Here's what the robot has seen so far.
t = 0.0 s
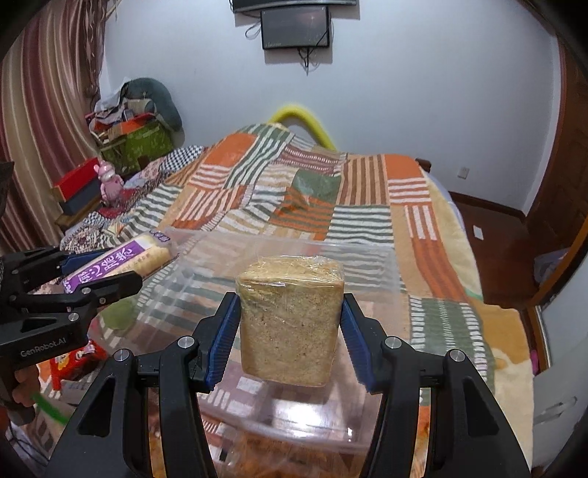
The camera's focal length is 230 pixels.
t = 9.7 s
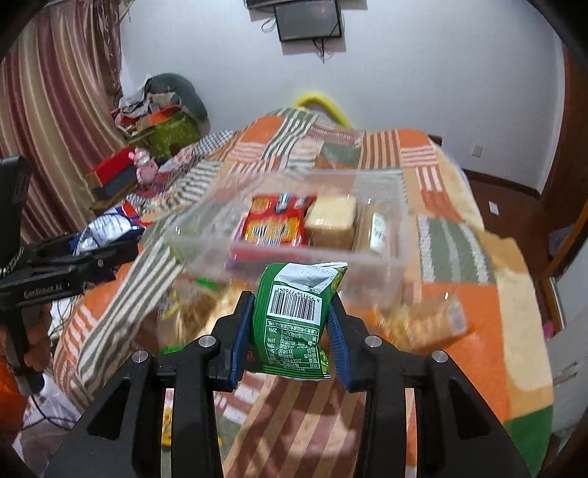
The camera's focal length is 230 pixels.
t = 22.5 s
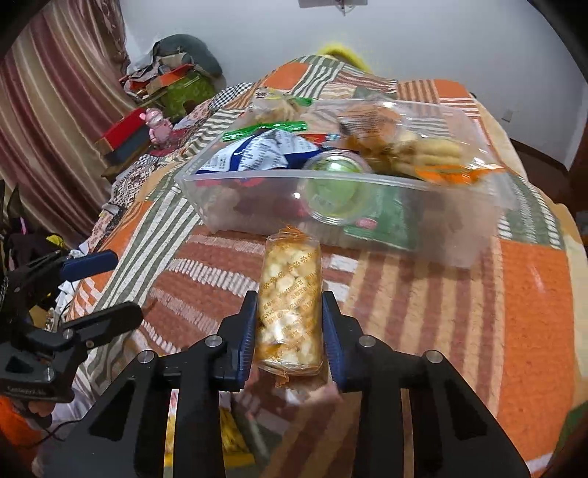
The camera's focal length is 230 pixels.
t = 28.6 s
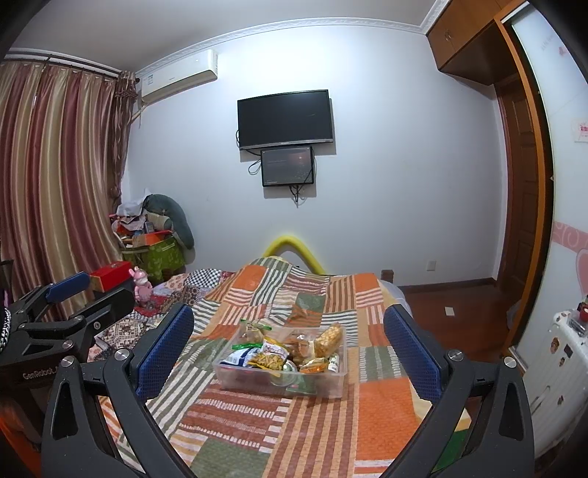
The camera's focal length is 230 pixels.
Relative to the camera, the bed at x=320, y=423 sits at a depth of twenty-nine centimetres.
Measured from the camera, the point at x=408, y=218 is one hundred sixty-five centimetres away.
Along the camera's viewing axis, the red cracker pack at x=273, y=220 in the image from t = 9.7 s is twenty-eight centimetres out.
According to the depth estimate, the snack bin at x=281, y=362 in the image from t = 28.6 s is thirty-nine centimetres from the camera.
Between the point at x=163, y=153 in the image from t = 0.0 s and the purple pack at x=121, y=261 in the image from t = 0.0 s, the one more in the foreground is the purple pack at x=121, y=261 in the image from t = 0.0 s.
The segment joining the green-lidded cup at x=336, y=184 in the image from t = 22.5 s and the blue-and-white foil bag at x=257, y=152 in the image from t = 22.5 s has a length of eight centimetres.
